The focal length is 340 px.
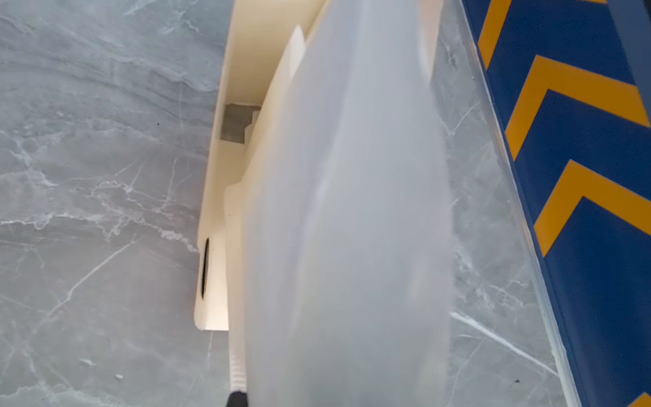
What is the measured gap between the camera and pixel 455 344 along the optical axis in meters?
0.24

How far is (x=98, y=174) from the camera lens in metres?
0.17

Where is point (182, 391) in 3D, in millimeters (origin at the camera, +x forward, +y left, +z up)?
(168, 76, -94)

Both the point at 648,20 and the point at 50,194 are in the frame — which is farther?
the point at 648,20

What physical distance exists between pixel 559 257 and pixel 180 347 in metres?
0.31

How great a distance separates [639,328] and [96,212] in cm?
37.3

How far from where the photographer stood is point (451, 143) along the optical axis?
0.875ft

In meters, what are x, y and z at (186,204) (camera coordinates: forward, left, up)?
(0.185, 0.080, 0.000)

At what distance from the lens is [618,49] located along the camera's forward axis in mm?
275

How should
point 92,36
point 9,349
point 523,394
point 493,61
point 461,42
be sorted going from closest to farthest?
point 9,349 < point 92,36 < point 523,394 < point 461,42 < point 493,61

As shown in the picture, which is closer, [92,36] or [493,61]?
[92,36]

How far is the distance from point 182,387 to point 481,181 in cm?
23.4

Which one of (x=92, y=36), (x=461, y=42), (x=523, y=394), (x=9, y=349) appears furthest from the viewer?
(x=461, y=42)

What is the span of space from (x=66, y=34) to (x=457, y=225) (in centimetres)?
27.0

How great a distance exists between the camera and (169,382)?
0.544ft

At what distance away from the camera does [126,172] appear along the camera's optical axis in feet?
0.57

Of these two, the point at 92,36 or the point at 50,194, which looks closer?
the point at 50,194

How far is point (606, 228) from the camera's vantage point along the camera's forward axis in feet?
0.98

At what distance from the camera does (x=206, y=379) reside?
0.569ft

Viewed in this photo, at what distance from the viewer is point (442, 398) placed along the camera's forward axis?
0.745ft

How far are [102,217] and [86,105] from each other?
61 mm

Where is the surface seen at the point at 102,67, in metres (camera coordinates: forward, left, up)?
(0.178, 0.129, 0.074)

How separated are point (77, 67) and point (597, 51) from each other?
1.131 feet
